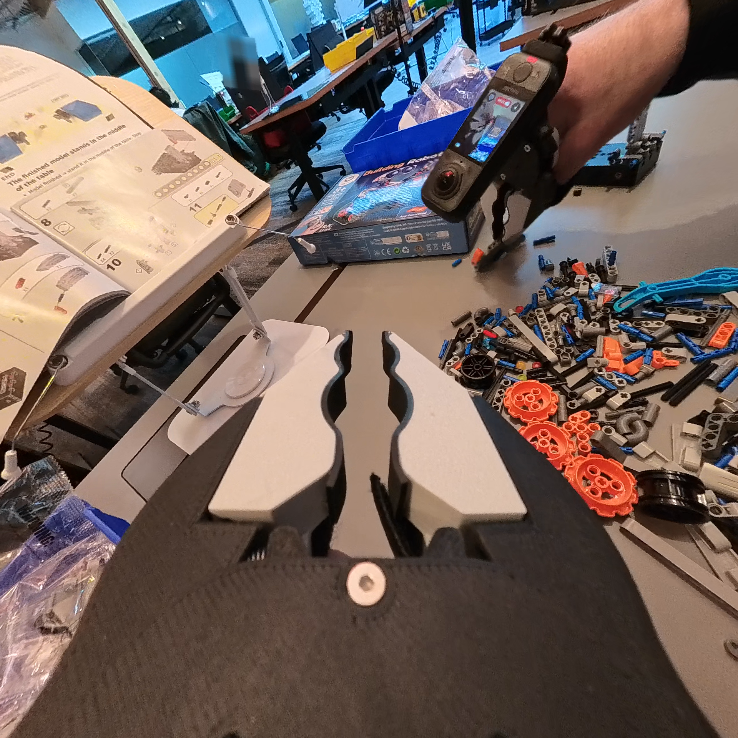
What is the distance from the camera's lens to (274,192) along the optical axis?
149.89 inches

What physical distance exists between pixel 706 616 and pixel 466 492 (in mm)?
209

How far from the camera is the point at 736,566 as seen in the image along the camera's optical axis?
0.550 ft

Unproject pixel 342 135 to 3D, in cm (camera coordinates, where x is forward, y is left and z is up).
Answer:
(410.7, 35.4, 309.2)

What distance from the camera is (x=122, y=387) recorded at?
6.582 feet

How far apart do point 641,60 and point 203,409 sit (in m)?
0.540

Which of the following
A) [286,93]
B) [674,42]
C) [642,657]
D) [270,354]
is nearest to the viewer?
[642,657]

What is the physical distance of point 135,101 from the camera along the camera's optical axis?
0.332 meters

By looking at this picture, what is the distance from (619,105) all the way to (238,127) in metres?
4.757

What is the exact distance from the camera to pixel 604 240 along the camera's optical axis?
349mm

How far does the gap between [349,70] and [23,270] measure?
260.4 cm

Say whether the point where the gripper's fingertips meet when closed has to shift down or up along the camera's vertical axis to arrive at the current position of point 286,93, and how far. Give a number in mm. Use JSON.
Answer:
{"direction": "up", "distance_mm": 2386}

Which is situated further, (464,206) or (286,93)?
(286,93)

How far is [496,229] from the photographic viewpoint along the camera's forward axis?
364mm

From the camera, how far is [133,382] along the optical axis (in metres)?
2.075

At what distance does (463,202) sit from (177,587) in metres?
0.278

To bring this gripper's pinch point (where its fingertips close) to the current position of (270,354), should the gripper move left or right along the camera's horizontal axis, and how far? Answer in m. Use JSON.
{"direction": "left", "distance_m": 0.141}

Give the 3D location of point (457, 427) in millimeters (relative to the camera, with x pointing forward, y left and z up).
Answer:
(84, -24, -16)

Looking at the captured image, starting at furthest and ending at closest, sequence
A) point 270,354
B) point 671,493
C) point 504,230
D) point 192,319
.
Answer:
point 192,319, point 270,354, point 504,230, point 671,493

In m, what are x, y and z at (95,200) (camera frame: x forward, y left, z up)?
(0.286, 0.252, 0.156)

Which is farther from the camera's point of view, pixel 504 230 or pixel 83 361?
pixel 504 230

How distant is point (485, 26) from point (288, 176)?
3.274 meters

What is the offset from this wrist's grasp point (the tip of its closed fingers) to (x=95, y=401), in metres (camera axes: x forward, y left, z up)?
(1.995, 1.899, -0.243)

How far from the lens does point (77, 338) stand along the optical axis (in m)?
0.244

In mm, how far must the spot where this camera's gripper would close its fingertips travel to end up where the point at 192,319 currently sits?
1394

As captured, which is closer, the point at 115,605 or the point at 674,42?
the point at 115,605

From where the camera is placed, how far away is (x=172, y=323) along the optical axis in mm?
1220
